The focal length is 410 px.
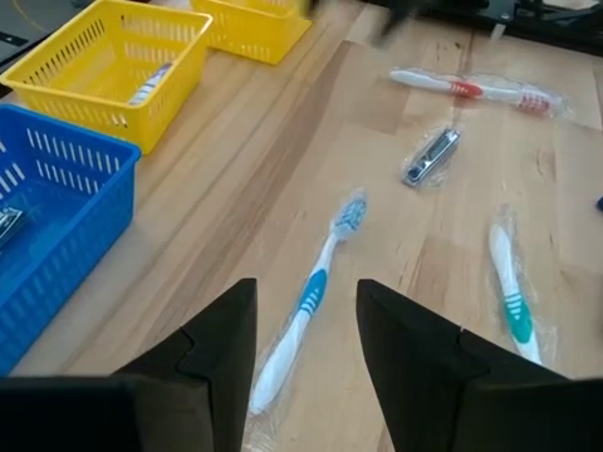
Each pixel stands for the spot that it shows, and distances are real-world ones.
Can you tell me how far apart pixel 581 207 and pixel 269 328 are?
0.888 feet

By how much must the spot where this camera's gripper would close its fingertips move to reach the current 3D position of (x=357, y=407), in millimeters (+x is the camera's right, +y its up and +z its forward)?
(27, -77, 108)

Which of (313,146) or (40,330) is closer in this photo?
(40,330)

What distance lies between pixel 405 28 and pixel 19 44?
218.7 centimetres

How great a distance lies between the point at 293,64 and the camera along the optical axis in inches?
16.90

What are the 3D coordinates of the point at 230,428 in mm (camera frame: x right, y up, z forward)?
(-13, -37, 74)

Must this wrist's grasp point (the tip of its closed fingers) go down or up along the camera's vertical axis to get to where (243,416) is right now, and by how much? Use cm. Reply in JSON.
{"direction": "down", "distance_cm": 2.0}

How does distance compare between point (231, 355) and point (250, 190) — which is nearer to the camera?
point (231, 355)

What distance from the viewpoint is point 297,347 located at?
0.231 m

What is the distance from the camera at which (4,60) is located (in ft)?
1.153

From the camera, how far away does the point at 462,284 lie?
27.7cm

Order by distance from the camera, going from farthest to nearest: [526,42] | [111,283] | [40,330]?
1. [526,42]
2. [111,283]
3. [40,330]

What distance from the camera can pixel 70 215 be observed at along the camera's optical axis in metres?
0.270

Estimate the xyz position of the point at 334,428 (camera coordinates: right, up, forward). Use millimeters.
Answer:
(17, -105, 210)

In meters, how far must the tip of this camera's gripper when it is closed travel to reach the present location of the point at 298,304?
0.140

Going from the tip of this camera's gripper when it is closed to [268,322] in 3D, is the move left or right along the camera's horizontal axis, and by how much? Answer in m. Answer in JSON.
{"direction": "left", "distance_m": 0.022}

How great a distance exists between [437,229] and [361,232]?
2.30 inches

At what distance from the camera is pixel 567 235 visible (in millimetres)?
317

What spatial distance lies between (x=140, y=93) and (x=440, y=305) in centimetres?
28.7

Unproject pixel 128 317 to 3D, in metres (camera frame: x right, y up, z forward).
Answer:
(-0.102, -0.054, 0.233)

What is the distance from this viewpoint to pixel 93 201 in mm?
216

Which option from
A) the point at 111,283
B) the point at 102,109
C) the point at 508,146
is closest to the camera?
the point at 111,283

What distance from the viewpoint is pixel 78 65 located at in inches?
13.49

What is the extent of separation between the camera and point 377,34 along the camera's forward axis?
1.611 ft

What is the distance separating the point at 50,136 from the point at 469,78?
1.287 feet

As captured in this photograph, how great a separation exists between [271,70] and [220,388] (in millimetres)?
399

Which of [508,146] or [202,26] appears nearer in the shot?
[202,26]
